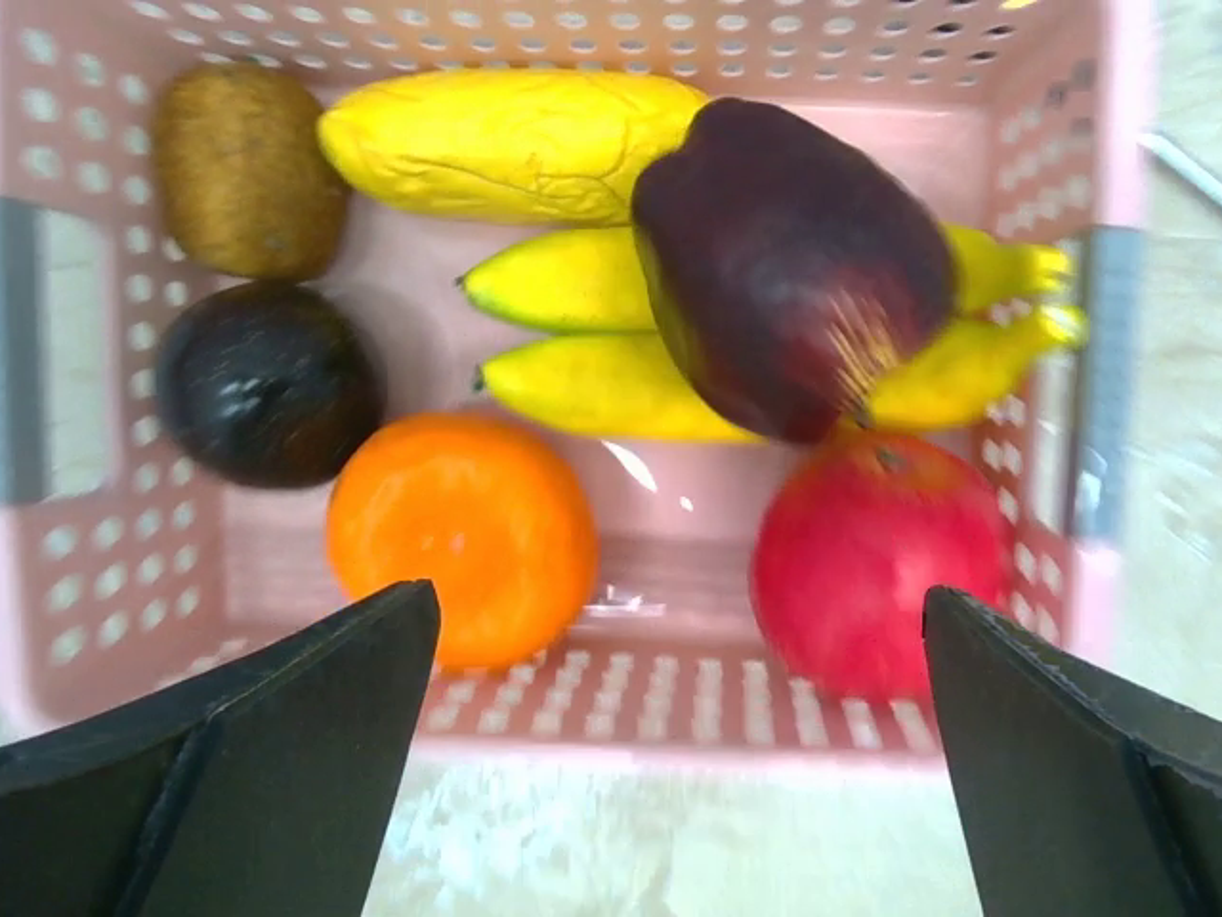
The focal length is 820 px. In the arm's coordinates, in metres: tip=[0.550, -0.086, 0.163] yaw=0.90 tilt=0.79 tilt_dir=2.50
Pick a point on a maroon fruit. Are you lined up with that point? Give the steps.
Maroon fruit: pixel (787, 268)
Spot straight below the gripper: (707, 514)
Gap right in the image ≈ 0.022 m
Gap up in the image ≈ 0.064 m
Image right, in the arm's axes = (cos(yaw), sin(yaw)) = (cos(0.90), sin(0.90)) = (0.622, 0.783)
Image up, in the arm's axes = (-sin(yaw), cos(yaw)) = (-0.783, 0.622)
Move = gap right × image right + gap up × image up = 0.022 × (0.622, 0.783) + 0.064 × (-0.783, 0.622) = (-0.036, 0.057) m
Target = tip + move = (0.550, -0.086) + (-0.036, 0.057) = (0.514, -0.029) m
Length of the move = √((-0.036)² + 0.057²) = 0.067 m
Lined up (within 0.02 m)? 0.067 ≥ 0.02, so no
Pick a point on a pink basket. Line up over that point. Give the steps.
Pink basket: pixel (663, 39)
Spot straight below the gripper: (707, 514)
Gap right in the image ≈ -0.011 m
Gap up in the image ≈ 0.142 m
Image right, in the arm's axes = (cos(yaw), sin(yaw)) = (cos(0.90), sin(0.90)) = (0.622, 0.783)
Image up, in the arm's axes = (-sin(yaw), cos(yaw)) = (-0.783, 0.622)
Move = gap right × image right + gap up × image up = -0.011 × (0.622, 0.783) + 0.142 × (-0.783, 0.622) = (-0.118, 0.080) m
Target = tip + move = (0.550, -0.086) + (-0.118, 0.080) = (0.432, -0.006) m
Length of the move = √((-0.118)² + 0.080²) = 0.143 m
Lined up to begin with (within 0.02 m)? 0.143 ≥ 0.02, so no
